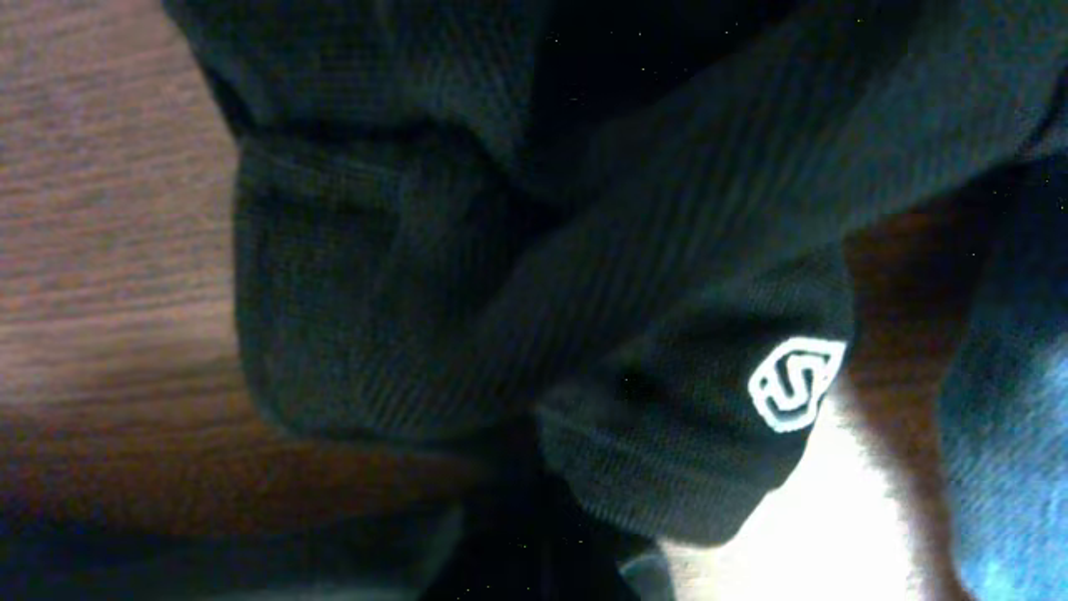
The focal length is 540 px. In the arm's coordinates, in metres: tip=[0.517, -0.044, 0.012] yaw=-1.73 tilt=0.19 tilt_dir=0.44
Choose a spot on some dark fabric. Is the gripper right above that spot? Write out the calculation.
Dark fabric: at (1003, 403)
Spot straight below the gripper: (538, 443)
Error right in the image ≈ 0.065 m
Error up in the image ≈ 0.027 m
Image right, in the arm's axes = (cos(yaw), sin(yaw)) = (cos(-1.73), sin(-1.73)) = (-0.159, -0.987)
Image up, in the arm's axes = (-sin(yaw), cos(yaw)) = (0.987, -0.159)
Move = error right * image right + error up * image up = 0.065 * (-0.159, -0.987) + 0.027 * (0.987, -0.159) = (0.016, -0.068) m
New position = tip + move = (0.517, -0.044) + (0.016, -0.068) = (0.533, -0.112) m
Length of the move = sqrt(0.016^2 + (-0.068)^2) = 0.070 m
Lined up (within 0.02 m)? 0.070 >= 0.02, so no
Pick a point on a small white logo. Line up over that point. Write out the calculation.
Small white logo: at (791, 381)
Spot straight below the gripper: (538, 443)
Error right in the image ≈ 0.043 m
Error up in the image ≈ 0.023 m
Image right, in the arm's axes = (cos(yaw), sin(yaw)) = (cos(-1.73), sin(-1.73)) = (-0.159, -0.987)
Image up, in the arm's axes = (-sin(yaw), cos(yaw)) = (0.987, -0.159)
Move = error right * image right + error up * image up = 0.043 * (-0.159, -0.987) + 0.023 * (0.987, -0.159) = (0.016, -0.046) m
New position = tip + move = (0.517, -0.044) + (0.016, -0.046) = (0.533, -0.090) m
Length of the move = sqrt(0.016^2 + (-0.046)^2) = 0.049 m
Lined up before the move (within 0.02 m)? 0.049 >= 0.02, so no
